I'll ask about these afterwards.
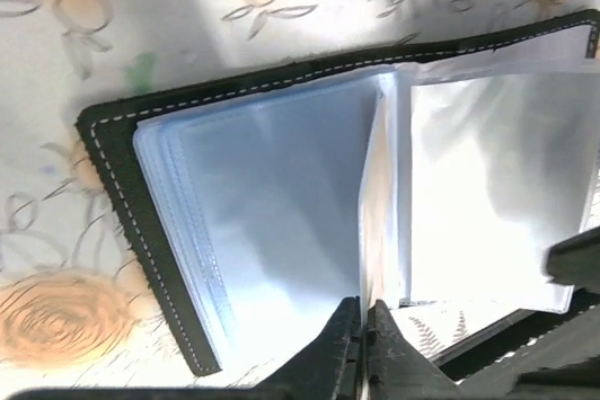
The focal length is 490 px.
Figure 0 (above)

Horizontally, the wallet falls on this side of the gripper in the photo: right
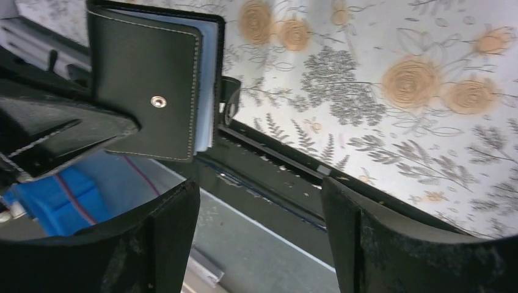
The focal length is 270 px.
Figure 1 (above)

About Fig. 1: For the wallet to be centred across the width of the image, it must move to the right.
